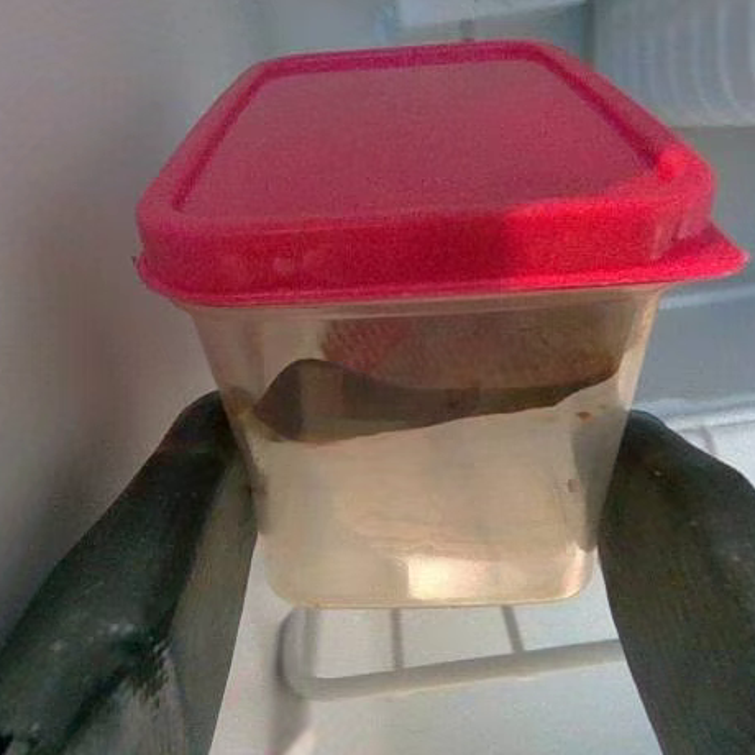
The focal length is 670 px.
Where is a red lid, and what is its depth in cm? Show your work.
Position in the image: (455, 168)
Opposite edges: (150, 187), (696, 156)
Apparent size = sqrt((696 - 150)^2 + (187 - 156)^2) = 547 px
Actual size: about 5.9 cm
Depth = focal length * actual size / apparent size = 670 * 5.9 / 547 = 7.2 cm
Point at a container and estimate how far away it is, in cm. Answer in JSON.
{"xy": [419, 247], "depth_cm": 6.2}
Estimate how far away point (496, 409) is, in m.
0.080
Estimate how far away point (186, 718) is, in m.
0.066
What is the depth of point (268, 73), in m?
0.118
